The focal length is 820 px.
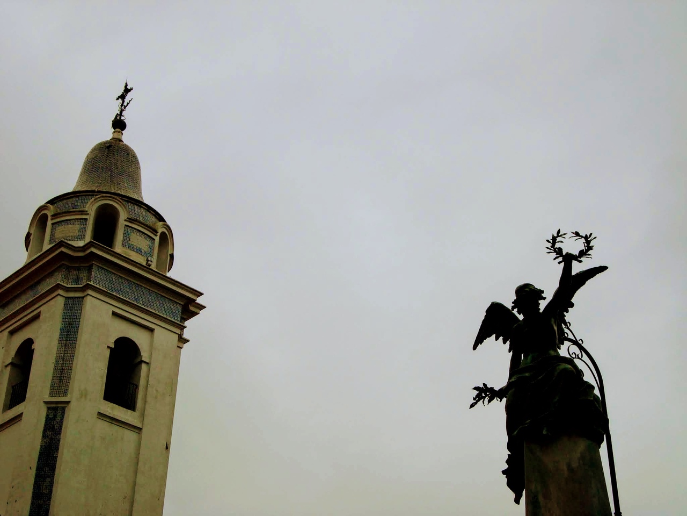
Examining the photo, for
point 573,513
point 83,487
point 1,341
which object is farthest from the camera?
point 1,341

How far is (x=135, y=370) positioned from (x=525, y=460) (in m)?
14.3

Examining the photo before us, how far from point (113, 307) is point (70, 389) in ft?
8.11

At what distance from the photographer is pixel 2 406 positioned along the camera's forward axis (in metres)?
19.2

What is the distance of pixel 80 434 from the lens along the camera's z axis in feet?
57.5

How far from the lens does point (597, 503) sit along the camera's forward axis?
6.48 m

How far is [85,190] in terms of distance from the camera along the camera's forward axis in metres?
22.1

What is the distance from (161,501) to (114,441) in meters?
1.73

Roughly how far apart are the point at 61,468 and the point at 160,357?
3.98 metres

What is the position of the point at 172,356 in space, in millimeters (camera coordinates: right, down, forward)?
(-4289, 2463, 20438)

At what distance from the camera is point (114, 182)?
22625 mm

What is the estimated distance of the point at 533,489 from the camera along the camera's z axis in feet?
22.2

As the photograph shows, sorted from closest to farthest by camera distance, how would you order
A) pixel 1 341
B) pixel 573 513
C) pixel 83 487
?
pixel 573 513
pixel 83 487
pixel 1 341

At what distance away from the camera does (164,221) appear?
893 inches

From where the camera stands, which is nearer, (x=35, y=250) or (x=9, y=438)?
(x=9, y=438)

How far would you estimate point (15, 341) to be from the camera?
2017cm

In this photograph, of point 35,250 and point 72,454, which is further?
point 35,250

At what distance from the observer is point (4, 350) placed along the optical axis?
20.3 meters

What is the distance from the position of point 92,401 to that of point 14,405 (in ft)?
7.72

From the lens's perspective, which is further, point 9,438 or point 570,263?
point 9,438

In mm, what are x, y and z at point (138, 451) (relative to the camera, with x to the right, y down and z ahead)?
(-4616, 4350, 18422)

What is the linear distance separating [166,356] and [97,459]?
3455 mm

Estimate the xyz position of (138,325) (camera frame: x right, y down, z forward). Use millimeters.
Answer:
(-5028, 1654, 20062)
